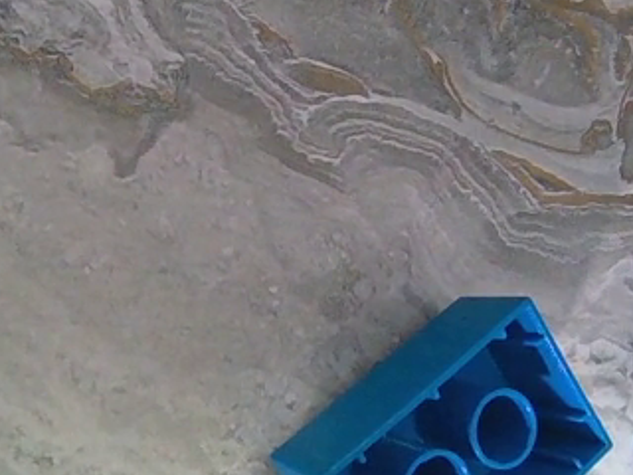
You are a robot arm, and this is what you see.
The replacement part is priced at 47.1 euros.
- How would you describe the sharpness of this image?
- Slightly soft and grainy
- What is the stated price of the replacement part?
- 47.1 euros
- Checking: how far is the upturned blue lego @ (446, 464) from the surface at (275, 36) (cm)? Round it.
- Roughly 8 cm
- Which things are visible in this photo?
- An upturned hollow plastic toy brick is visible on a surface with a stone-like, veined pattern.
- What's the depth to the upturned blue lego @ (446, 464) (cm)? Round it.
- Roughly 13 cm
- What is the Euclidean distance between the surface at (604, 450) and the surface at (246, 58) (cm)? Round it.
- Roughly 9 cm
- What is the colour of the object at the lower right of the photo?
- Blue
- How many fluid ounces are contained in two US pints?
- Two US pints contain 32 US fluid ounces.
